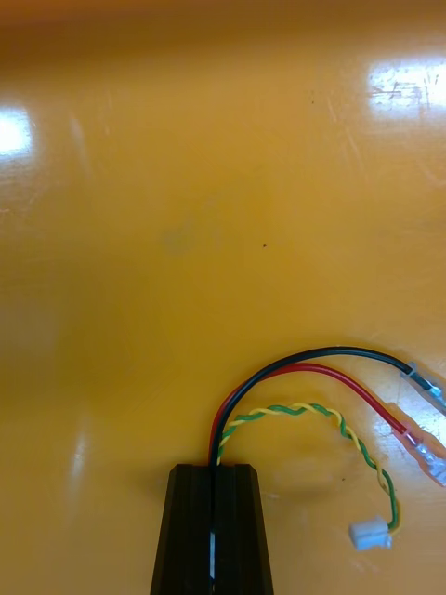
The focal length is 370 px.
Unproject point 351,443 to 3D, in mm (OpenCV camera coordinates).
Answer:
(37, 40, 98)

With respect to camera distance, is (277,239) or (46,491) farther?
(46,491)

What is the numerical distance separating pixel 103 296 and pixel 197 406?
3.7 cm

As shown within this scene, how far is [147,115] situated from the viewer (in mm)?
75

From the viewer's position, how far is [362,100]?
74mm

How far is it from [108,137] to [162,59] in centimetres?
1.9

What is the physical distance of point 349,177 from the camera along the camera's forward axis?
7.8cm

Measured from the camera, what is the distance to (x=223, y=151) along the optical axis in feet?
0.25

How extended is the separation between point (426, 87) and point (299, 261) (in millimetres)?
43

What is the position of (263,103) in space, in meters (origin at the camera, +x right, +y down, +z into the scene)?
(0.010, -0.039, 0.074)

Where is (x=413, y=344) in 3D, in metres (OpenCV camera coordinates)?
(0.049, 0.012, 0.089)

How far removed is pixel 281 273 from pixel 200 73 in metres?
0.04

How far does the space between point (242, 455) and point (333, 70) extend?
94mm

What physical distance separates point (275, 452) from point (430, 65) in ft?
0.32

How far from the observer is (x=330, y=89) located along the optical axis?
0.242ft

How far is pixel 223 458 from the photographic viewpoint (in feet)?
0.33

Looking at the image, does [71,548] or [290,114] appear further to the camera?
[71,548]

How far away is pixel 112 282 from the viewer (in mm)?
85

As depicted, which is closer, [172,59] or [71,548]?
[172,59]

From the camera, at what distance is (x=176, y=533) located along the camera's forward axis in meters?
0.08

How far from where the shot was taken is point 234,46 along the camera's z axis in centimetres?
7.2
